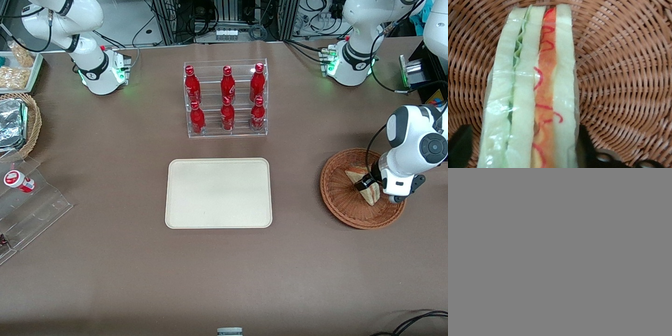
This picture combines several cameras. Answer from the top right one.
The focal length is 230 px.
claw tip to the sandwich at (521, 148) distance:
54 mm
